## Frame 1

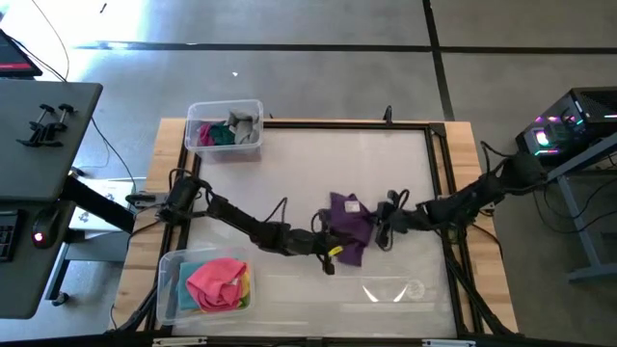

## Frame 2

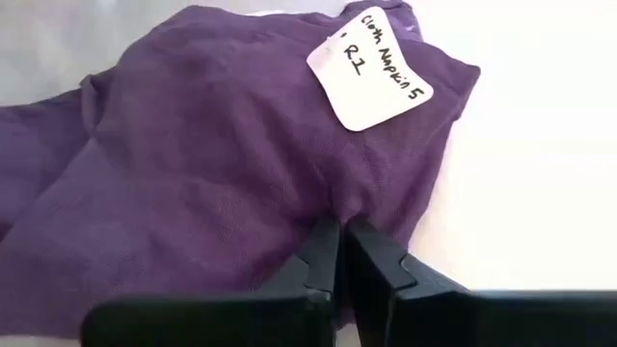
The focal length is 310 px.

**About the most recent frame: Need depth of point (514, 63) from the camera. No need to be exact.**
6 in

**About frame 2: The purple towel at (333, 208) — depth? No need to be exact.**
4 in

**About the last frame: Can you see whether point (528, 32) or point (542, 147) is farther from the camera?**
point (528, 32)

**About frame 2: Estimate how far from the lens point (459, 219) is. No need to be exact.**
4 in

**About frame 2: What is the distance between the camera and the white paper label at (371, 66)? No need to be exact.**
5 in

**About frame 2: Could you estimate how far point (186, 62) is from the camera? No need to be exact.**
5 in

